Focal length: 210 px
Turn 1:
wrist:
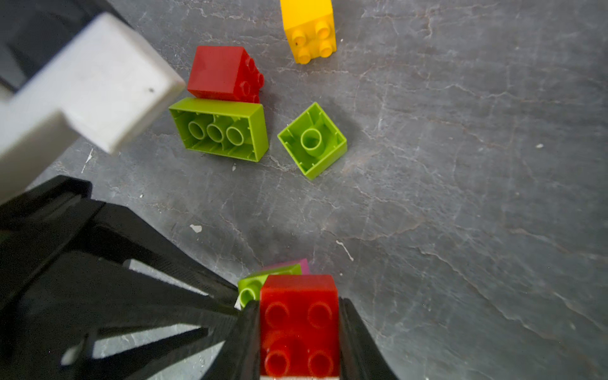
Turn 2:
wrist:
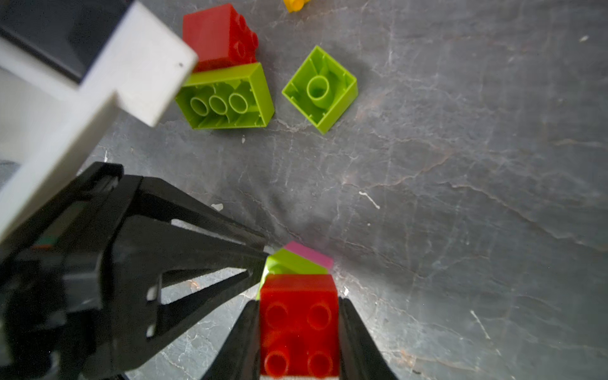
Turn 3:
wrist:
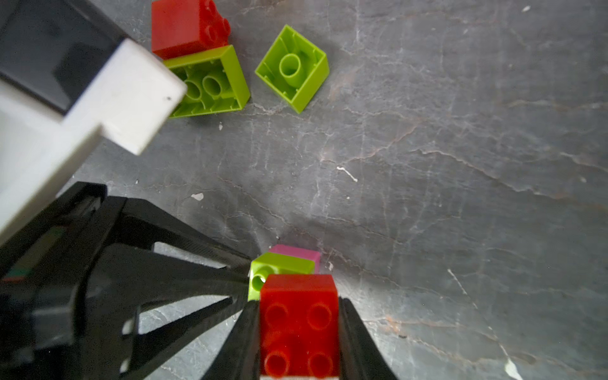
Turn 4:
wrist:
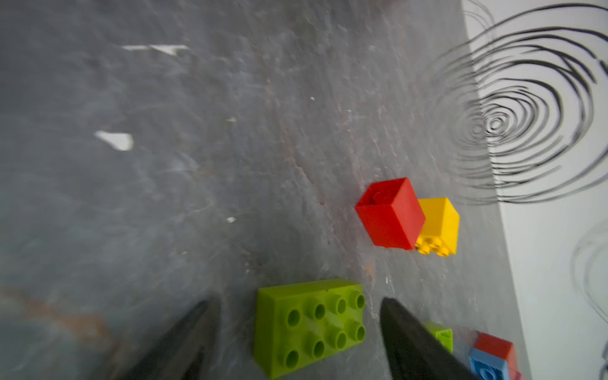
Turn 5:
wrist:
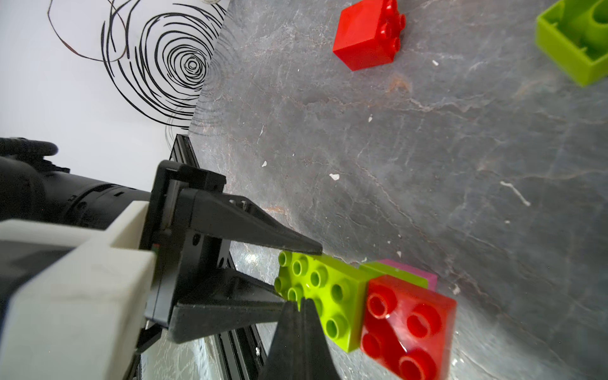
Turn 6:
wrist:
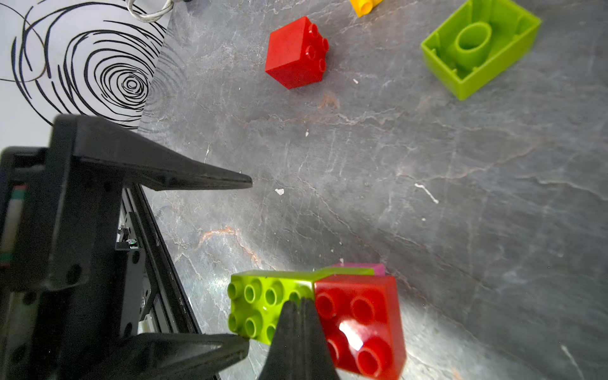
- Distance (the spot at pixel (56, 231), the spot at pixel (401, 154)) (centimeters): 17
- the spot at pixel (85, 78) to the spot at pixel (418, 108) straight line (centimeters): 65
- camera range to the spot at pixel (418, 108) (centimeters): 13
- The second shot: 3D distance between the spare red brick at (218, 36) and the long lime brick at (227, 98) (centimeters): 4
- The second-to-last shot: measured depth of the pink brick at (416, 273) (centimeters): 13
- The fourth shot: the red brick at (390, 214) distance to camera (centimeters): 15
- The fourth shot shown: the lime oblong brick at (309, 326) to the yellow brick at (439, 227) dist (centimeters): 15
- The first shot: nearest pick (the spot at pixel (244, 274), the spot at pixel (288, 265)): spot at pixel (288, 265)
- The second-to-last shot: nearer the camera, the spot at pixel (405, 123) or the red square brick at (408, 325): red square brick at (408, 325)
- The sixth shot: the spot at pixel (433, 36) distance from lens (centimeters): 11
